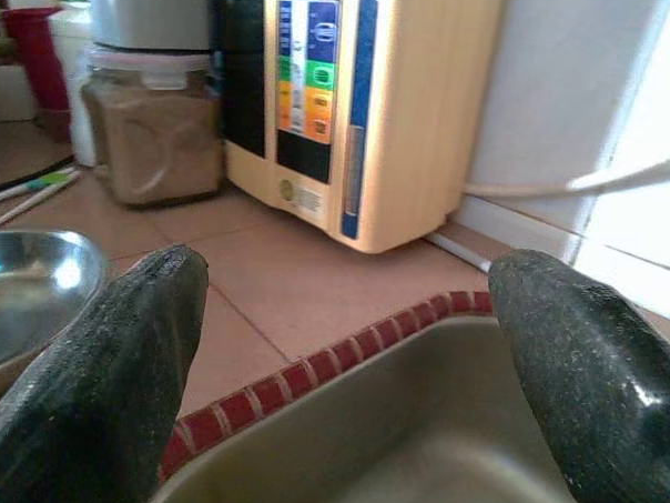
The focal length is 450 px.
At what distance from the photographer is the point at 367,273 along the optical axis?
366 millimetres

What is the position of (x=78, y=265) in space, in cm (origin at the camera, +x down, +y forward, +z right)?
(1.0, 28.9, -17.1)

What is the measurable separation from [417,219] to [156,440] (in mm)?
320

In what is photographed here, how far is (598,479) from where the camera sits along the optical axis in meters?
0.064

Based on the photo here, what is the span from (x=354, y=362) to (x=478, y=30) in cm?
26.3

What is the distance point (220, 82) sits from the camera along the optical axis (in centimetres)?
43.5

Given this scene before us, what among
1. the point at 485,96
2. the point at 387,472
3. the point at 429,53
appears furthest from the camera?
the point at 485,96

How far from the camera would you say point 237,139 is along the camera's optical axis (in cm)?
43.3

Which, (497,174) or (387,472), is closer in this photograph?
(387,472)

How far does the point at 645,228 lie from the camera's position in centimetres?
33.9

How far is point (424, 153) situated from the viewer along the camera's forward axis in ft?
1.118

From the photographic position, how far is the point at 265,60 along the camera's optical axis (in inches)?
14.43

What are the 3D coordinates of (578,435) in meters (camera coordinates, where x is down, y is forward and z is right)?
(0.029, 0.068, 0.038)

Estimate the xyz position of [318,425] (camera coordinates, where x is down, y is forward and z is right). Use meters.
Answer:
(0.109, 0.277, -0.011)

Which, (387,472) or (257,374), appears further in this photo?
(387,472)

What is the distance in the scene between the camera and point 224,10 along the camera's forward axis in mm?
401

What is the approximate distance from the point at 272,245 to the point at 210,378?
6.25 inches

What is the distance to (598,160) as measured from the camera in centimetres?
35.2

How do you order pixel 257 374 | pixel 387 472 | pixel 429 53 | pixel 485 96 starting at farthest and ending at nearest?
pixel 485 96 → pixel 387 472 → pixel 429 53 → pixel 257 374

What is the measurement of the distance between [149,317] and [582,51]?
38.9 cm

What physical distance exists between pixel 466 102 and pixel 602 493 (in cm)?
34.0

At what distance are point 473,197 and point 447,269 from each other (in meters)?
0.105
